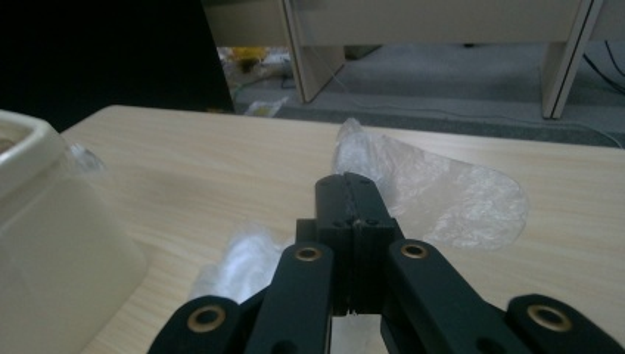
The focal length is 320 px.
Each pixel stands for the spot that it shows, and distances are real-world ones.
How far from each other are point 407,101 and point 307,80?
553 millimetres

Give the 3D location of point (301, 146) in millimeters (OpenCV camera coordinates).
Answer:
(-13, -37, 397)

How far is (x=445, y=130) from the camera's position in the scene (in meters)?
1.432

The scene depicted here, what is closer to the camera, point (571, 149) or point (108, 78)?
point (571, 149)

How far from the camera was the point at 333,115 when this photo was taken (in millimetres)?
1685

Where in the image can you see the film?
[434, 189]

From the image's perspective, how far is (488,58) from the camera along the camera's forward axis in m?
1.892

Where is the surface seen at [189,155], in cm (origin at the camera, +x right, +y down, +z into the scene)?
(-16.5, -2.9, 43.0)

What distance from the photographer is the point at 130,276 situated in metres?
0.270

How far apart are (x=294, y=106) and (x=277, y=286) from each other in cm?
182.6

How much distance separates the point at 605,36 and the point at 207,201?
157.3cm

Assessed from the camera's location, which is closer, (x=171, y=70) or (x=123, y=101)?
(x=123, y=101)

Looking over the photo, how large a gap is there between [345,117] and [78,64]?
115.4cm

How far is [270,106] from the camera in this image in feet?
6.178

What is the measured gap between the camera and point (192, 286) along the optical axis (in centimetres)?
26.8

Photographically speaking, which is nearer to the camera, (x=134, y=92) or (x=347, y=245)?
(x=347, y=245)

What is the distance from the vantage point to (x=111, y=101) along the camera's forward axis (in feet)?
4.358

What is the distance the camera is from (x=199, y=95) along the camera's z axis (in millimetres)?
1576
